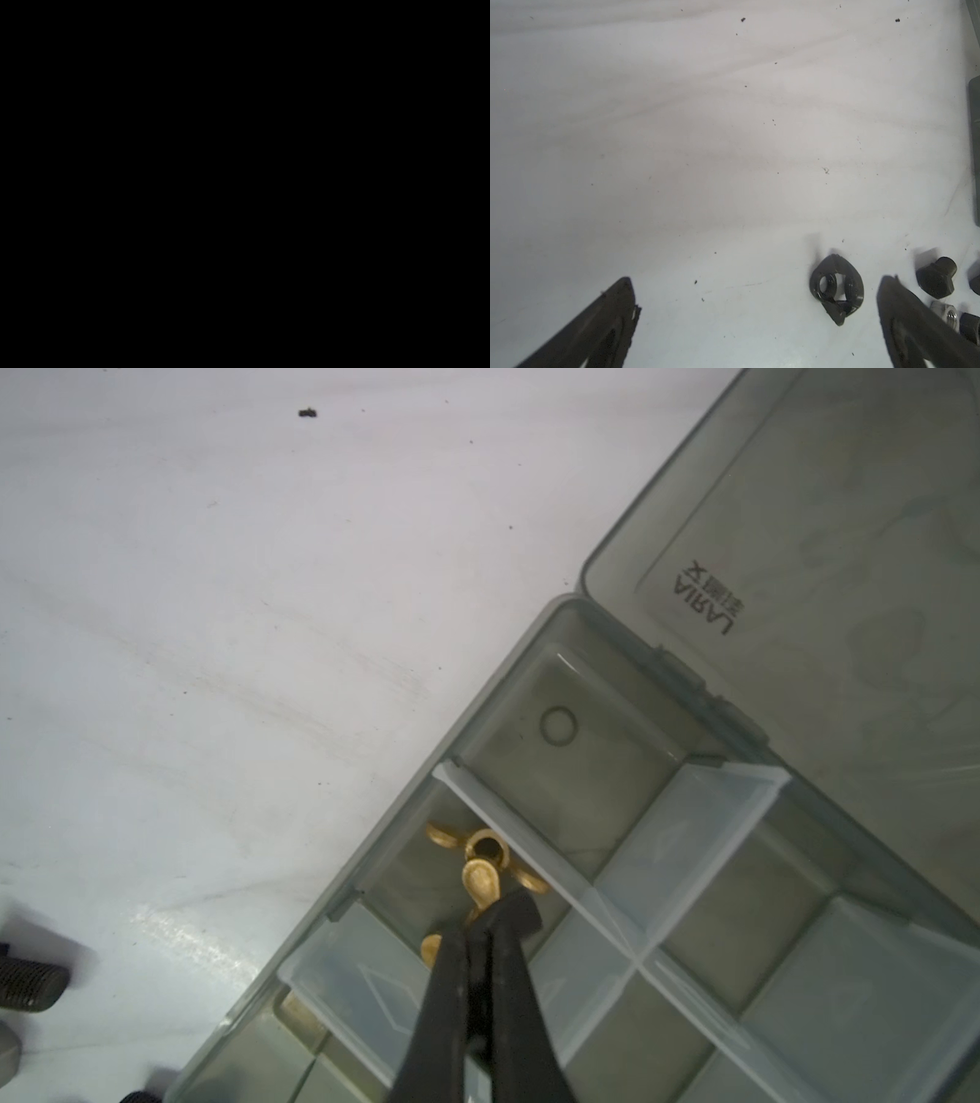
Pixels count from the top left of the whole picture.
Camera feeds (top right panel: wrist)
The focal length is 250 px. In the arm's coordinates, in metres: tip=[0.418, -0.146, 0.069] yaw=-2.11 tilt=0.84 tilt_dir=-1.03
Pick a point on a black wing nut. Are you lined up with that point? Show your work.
Black wing nut: at (836, 291)
Spot straight below the gripper: (712, 266)
Offset right in the image ≈ 0.092 m
Offset up in the image ≈ -0.023 m
Image right, in the arm's axes = (cos(yaw), sin(yaw)) = (cos(-2.11), sin(-2.11)) = (-0.513, -0.858)
Image up, in the arm's axes = (-sin(yaw), cos(yaw)) = (0.858, -0.513)
Move = offset right × image right + offset up × image up = 0.092 × (-0.513, -0.858) + (-0.023) × (0.858, -0.513) = (-0.067, -0.067) m
Target = tip + move = (0.418, -0.146) + (-0.067, -0.067) = (0.351, -0.213) m
Distance to move = √((-0.067)² + (-0.067)²) = 0.095 m
Lined up (within 0.02 m)? 0.095 ≥ 0.02, so no
